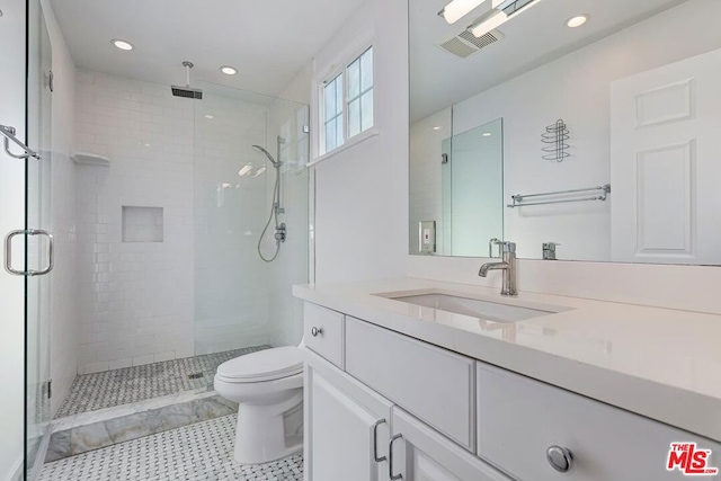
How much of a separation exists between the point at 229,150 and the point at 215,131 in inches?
7.1

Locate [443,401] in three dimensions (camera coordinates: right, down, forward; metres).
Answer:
(0.17, 0.32, 0.68)

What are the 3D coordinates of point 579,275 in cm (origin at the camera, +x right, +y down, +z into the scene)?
(65, 10, 101)

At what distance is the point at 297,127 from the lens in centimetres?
271

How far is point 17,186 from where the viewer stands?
4.99ft

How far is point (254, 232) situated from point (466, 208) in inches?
75.9

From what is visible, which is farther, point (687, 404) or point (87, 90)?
point (87, 90)

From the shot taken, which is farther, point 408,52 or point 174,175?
point 174,175

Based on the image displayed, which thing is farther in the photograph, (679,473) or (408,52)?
(408,52)

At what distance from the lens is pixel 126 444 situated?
189 cm

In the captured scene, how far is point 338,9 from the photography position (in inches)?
79.9

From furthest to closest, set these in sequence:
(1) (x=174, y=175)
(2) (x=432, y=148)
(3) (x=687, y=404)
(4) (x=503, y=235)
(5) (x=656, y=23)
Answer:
(1) (x=174, y=175), (2) (x=432, y=148), (4) (x=503, y=235), (5) (x=656, y=23), (3) (x=687, y=404)

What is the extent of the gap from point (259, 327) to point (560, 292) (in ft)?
7.89

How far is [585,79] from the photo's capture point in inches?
40.2

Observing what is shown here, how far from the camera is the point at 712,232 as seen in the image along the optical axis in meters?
0.79

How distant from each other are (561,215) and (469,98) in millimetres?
637

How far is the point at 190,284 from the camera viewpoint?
3.16 metres

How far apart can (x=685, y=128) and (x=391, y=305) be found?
2.79 ft

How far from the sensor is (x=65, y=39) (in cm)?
235

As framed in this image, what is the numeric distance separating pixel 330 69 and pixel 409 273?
157 cm

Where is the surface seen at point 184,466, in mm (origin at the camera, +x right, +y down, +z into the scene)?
(-881, 1132, 1690)

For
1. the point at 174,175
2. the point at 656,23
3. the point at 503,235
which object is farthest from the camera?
the point at 174,175

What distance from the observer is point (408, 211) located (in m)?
1.64
